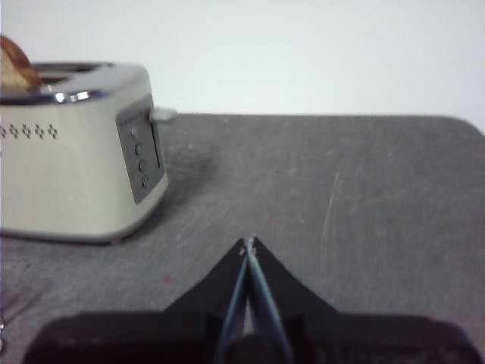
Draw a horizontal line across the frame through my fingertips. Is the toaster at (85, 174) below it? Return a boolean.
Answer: false
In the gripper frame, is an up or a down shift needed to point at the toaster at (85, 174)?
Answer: down
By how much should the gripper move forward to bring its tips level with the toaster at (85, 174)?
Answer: 21.7 cm
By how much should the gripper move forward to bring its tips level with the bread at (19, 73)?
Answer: 24.7 cm
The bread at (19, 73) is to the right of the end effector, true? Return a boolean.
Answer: false
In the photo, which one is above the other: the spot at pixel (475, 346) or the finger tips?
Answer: the finger tips
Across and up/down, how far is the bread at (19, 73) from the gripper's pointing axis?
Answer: 22.5 cm to the left, then 4.9 cm up
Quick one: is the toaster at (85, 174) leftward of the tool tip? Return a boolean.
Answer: true
